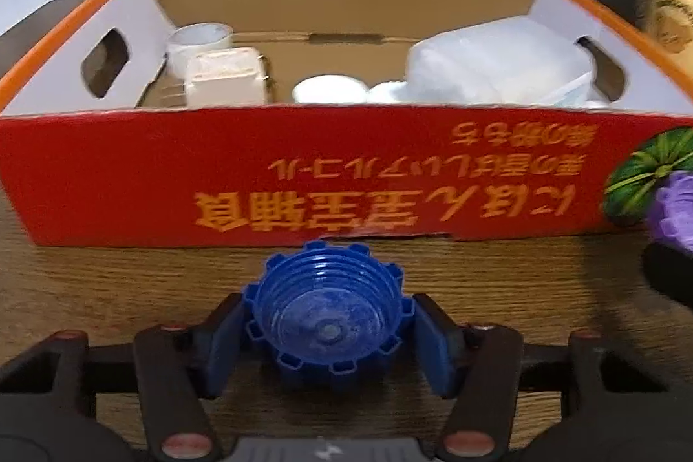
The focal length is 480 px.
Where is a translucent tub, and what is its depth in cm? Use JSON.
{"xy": [501, 66], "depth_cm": 21.4}
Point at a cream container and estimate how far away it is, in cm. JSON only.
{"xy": [225, 77], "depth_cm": 25.1}
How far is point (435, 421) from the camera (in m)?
0.141
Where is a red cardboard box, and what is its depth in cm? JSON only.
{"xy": [230, 176], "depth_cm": 17.0}
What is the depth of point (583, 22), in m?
0.290
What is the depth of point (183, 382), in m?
0.078
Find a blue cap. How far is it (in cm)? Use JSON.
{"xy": [327, 318], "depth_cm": 15.0}
